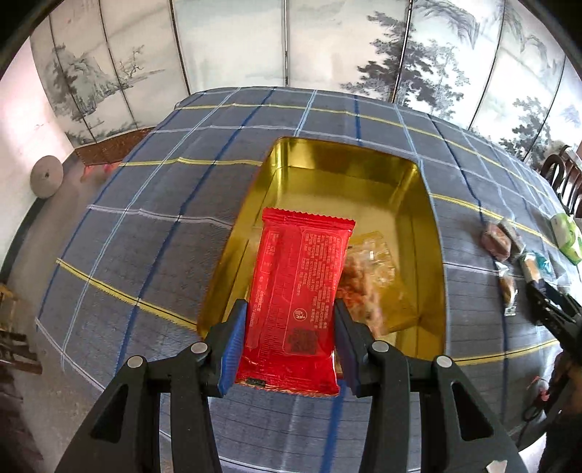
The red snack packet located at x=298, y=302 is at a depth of eleven centimetres.
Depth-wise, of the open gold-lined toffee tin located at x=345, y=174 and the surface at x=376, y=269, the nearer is the surface at x=376, y=269.
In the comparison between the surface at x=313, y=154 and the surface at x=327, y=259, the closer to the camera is the surface at x=327, y=259.
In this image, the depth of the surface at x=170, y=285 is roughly twenty centimetres.
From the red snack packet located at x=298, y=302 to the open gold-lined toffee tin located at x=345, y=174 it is twenty-one centimetres.
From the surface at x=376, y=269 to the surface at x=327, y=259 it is eight centimetres.
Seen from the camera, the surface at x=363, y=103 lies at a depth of forty-three centimetres.
